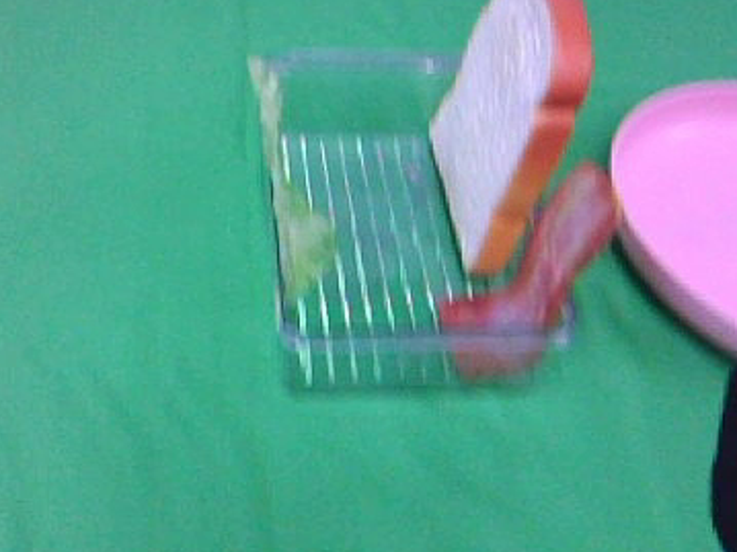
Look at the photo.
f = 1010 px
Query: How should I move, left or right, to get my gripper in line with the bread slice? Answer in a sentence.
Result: The side of the gripper that the bread slice is on is the right.
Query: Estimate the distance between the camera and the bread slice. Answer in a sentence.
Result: The distance from the camera to the bread slice comes out to 19.5 inches.
